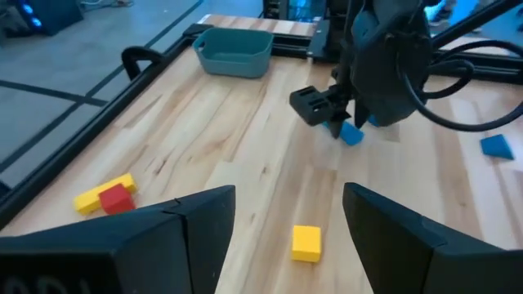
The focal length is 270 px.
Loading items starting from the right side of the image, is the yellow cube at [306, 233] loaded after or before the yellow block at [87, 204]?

before

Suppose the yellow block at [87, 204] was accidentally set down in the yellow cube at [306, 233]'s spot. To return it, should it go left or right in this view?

left

